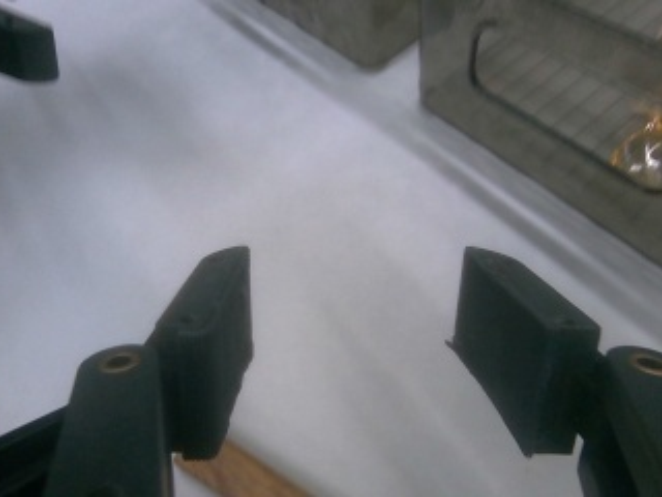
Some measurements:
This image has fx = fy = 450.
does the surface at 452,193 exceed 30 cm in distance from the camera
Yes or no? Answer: no
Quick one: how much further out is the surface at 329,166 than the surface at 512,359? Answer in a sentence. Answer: How much farther the surface at 329,166 is than the surface at 512,359 from the camera: 13.8 cm.
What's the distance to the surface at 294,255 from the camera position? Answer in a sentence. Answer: From the viewpoint of this photo, the surface at 294,255 is 19.8 cm away.
